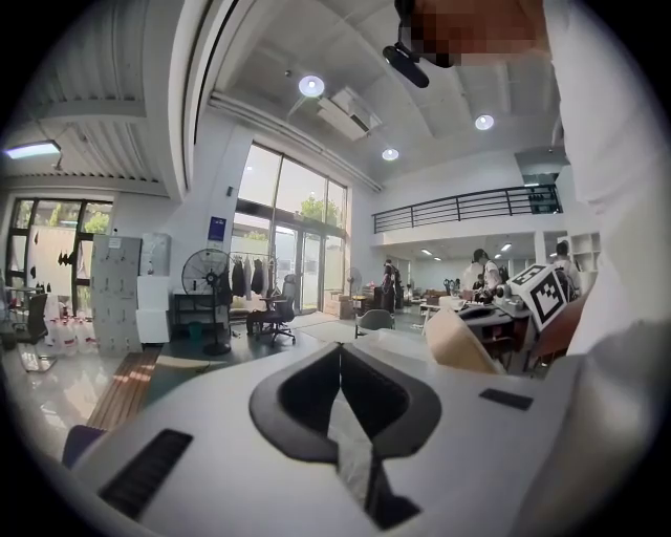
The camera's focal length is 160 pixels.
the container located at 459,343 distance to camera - 0.13m.
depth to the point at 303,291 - 4.24m.
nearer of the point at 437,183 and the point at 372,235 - The point at 437,183.
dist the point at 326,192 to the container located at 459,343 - 5.27m.
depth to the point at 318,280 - 4.59m.
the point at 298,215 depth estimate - 4.05m.
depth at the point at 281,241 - 3.81m.
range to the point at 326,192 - 4.73m.
